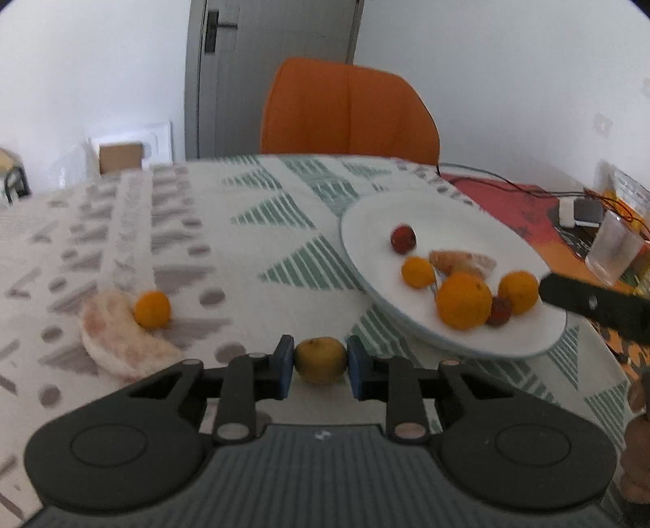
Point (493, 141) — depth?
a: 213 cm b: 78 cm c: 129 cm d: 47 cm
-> b: 78 cm
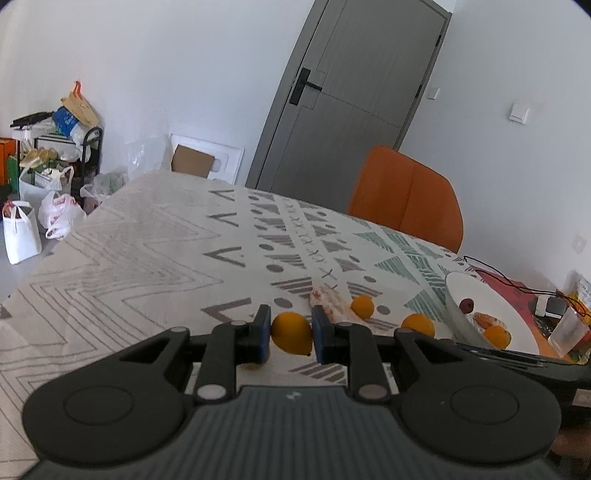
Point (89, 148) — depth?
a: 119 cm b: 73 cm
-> a: 119 cm
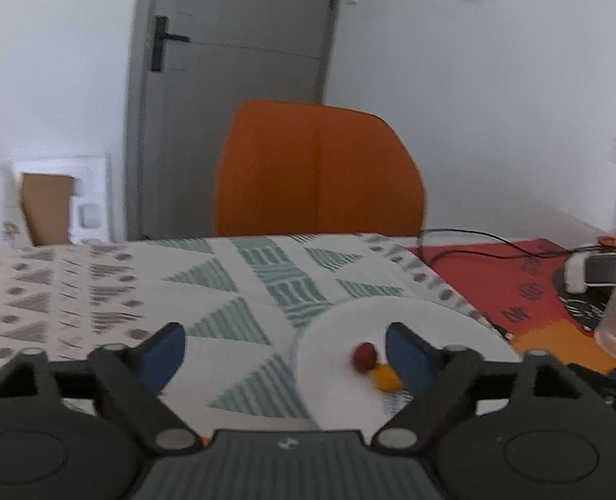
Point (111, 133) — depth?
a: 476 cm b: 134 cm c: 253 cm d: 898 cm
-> b: 134 cm
